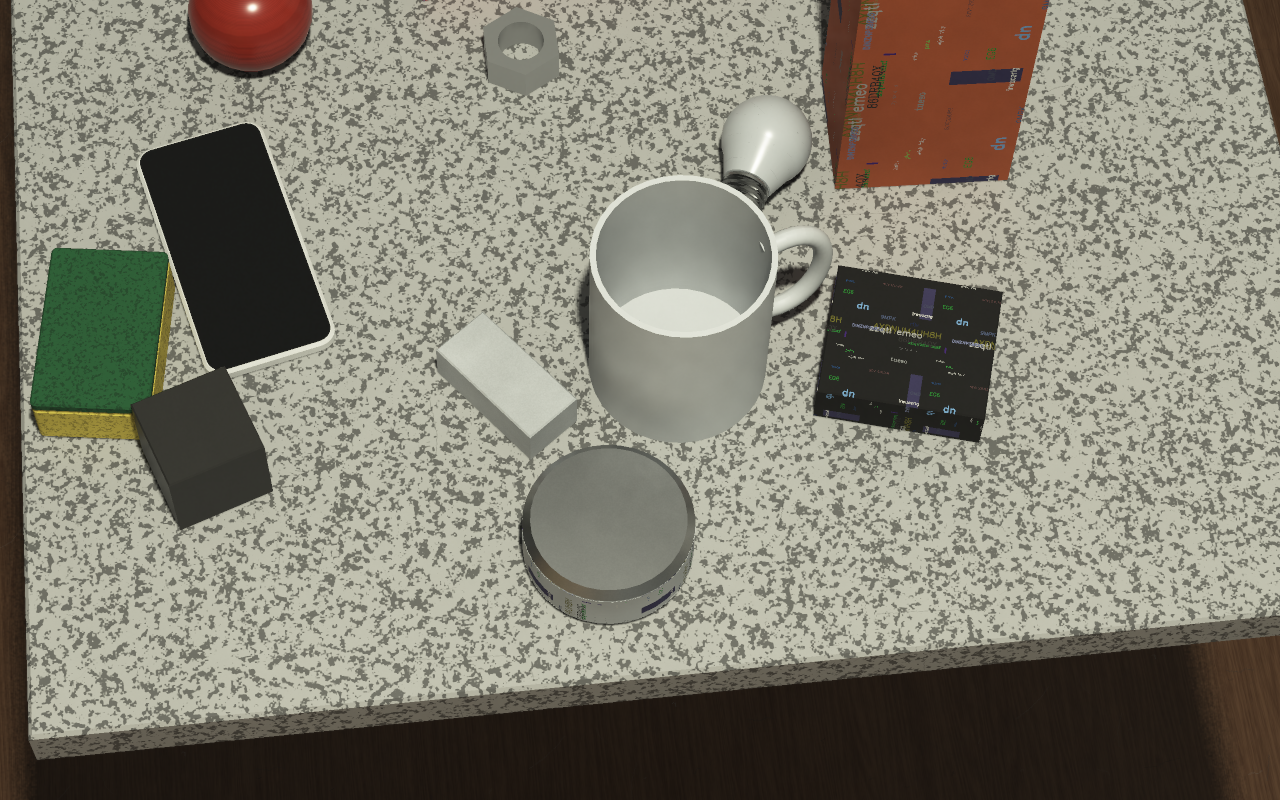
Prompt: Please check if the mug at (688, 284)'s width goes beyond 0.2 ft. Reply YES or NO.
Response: YES.

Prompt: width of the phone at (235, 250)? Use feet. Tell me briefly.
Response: Somewhere near 0.2 ft.

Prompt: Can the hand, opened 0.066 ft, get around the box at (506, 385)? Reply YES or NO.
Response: NO.

